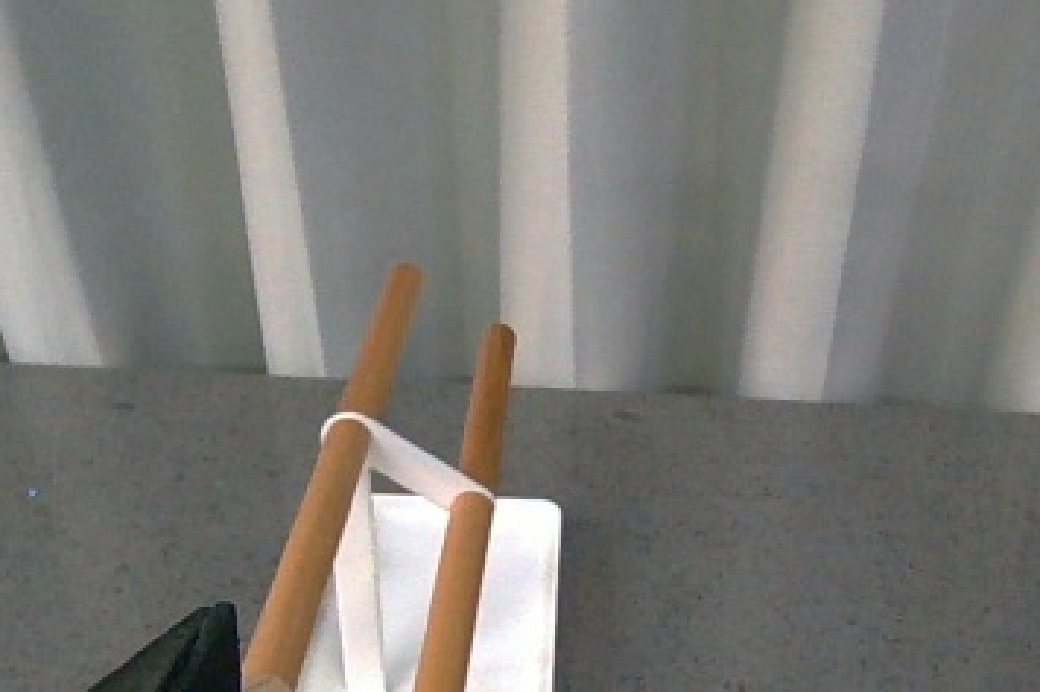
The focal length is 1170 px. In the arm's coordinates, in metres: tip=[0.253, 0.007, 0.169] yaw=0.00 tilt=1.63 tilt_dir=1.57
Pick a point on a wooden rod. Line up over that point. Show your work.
Wooden rod: pixel (273, 664)
Spot straight below the gripper: below the image
Offset right in the image ≈ -0.087 m
Offset up in the image ≈ 0.152 m
Image right, in the arm's axes = (cos(yaw), sin(yaw)) = (cos(0.00), sin(0.00)) = (1.000, 0.000)
Image up, in the arm's axes = (-sin(yaw), cos(yaw)) = (0.000, 1.000)
Move = offset right * image right + offset up * image up = -0.087 * (1.000, 0.000) + 0.152 * (0.000, 1.000) = (-0.087, 0.152) m
New position = tip + move = (0.253, 0.007) + (-0.087, 0.152) = (0.166, 0.159) m
Length of the move = sqrt((-0.087)^2 + 0.152^2) = 0.175 m
Lined up already (within 0.02 m)? 0.175 >= 0.02, so no
